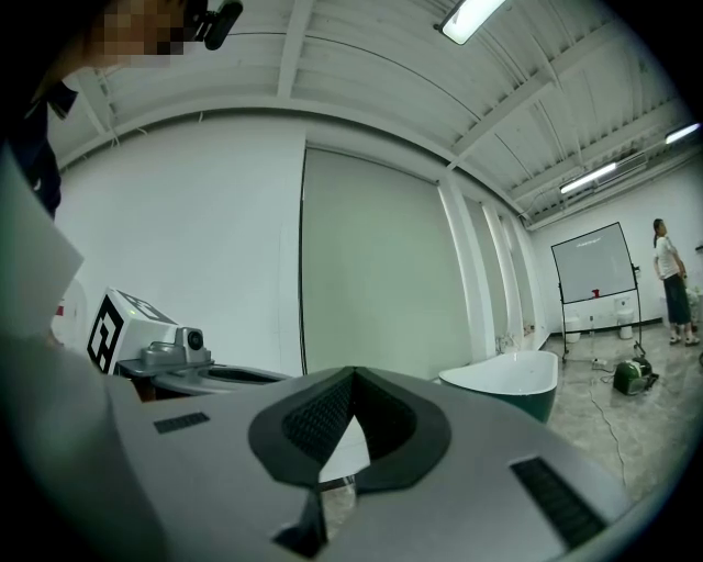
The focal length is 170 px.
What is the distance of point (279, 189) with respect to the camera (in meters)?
0.902

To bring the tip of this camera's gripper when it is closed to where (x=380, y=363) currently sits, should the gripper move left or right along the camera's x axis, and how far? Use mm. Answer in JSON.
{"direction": "right", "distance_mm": 200}

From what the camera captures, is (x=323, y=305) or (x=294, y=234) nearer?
(x=294, y=234)

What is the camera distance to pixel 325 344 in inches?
39.70

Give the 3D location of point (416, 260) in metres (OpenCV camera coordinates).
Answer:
(0.554, -0.207, 1.386)

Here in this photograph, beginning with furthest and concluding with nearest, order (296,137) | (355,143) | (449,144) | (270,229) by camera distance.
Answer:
(449,144) > (355,143) > (296,137) > (270,229)

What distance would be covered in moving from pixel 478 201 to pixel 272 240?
3.004 meters

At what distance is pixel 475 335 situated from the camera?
1412 millimetres

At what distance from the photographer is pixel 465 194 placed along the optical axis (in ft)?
6.699

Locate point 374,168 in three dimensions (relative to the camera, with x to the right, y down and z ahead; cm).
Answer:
(20.9, -118.0, 147.6)

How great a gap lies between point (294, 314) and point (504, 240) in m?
2.897

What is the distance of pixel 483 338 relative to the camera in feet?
4.355

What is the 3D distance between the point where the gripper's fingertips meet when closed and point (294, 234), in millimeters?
902

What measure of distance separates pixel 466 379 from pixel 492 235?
2.215 m

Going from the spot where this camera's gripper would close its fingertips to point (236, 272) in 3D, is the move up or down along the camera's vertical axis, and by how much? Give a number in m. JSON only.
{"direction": "up", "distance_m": 0.112}

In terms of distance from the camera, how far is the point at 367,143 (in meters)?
1.376

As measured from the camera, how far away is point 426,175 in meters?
1.739

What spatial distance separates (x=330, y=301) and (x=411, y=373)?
851 millimetres

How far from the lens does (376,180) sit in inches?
56.77

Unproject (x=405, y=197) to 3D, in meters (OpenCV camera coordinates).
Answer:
(0.532, -0.888, 1.526)

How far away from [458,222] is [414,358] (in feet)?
4.916

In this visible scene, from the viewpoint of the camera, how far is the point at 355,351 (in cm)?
106.1

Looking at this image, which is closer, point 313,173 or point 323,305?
point 323,305

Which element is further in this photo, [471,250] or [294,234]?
[471,250]

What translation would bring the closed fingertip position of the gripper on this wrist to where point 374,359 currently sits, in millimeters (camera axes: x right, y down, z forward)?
(151, 471, 986)

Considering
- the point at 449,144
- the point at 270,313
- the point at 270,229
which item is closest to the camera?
the point at 270,313

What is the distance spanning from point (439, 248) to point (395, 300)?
0.785 metres
